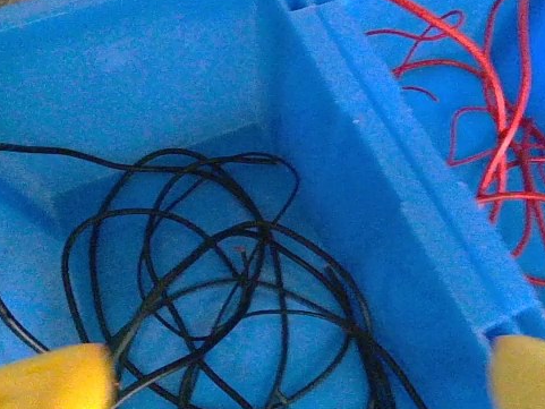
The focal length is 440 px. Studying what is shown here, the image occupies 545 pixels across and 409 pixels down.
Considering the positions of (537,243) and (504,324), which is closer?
(504,324)

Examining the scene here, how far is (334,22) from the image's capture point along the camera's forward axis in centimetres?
15.8

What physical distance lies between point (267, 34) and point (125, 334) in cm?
14.9

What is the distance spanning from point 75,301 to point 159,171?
8.0 centimetres

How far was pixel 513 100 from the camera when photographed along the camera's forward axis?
0.269 metres

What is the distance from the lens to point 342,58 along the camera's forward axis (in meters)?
0.152

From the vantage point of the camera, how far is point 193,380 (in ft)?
0.682

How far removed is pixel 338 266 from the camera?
0.692ft

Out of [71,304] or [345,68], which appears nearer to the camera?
[345,68]

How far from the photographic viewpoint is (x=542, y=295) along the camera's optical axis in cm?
22.9

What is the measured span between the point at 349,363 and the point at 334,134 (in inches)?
4.65

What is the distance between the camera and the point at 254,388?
21.1 cm

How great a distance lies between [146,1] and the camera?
0.167 m

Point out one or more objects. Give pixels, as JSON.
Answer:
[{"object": "red cables", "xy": [535, 188]}]

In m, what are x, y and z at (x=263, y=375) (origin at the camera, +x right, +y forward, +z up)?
(-0.004, 0.213, -0.082)

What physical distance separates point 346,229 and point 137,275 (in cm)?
11.1

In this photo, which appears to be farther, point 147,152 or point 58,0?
point 147,152

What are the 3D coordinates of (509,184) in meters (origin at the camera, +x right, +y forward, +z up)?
(0.139, 0.251, 0.012)
